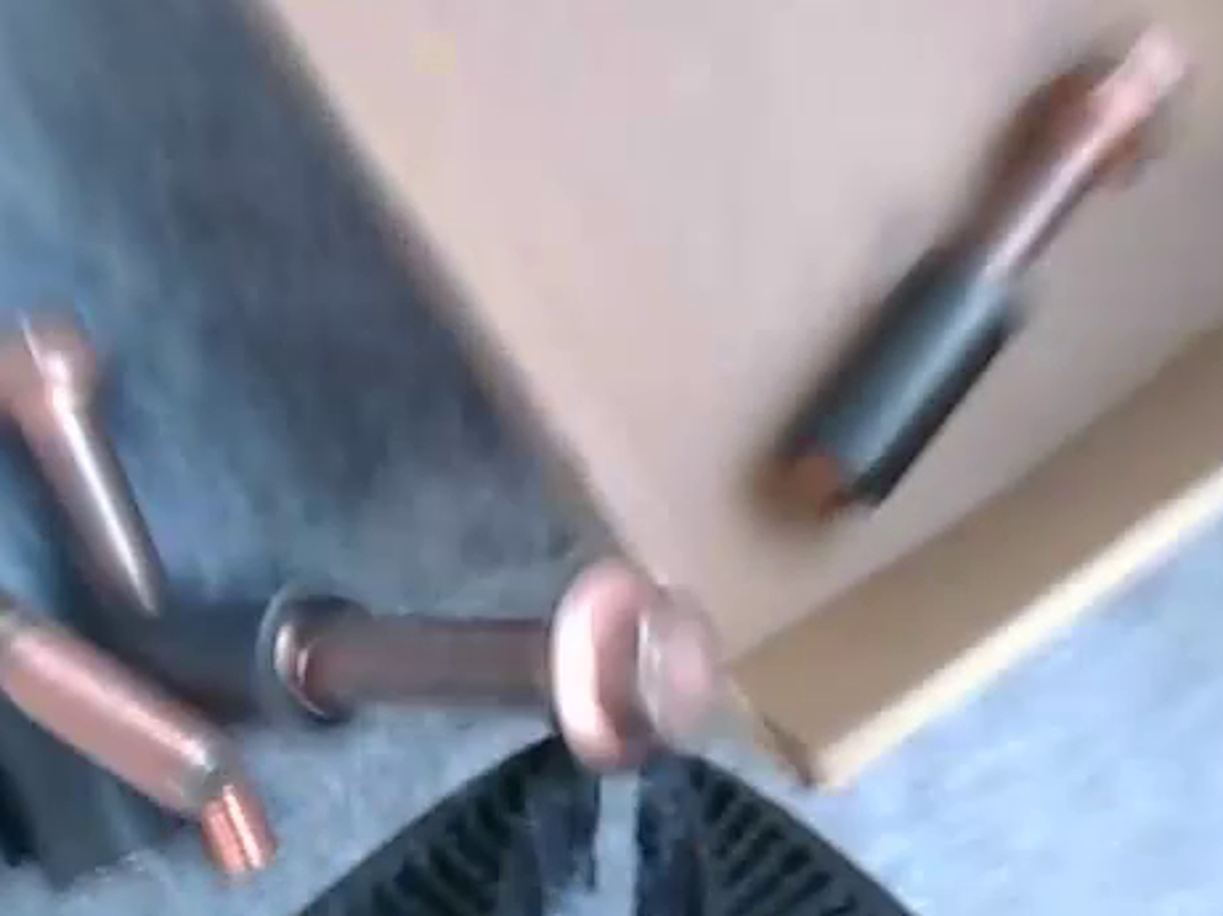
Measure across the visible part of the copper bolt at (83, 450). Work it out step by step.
Physical span ≈ 3.2 cm
Endpoints: (4, 330), (161, 567)
Span in the image = √((161 − 4)² + (567 − 330)²) = 284 px
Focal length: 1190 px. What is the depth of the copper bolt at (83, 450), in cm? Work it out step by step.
Distance = focal length × physical span ÷ span in the image = 1190 × 3.2 ÷ 284 = 13.4 cm
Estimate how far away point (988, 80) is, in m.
0.172
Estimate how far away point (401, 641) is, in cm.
11.7
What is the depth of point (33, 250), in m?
0.152
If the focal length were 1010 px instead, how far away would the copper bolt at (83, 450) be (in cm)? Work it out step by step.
Distance = focal length × physical span ÷ span in the image = 1010 × 3.2 ÷ 284 = 11.4 cm
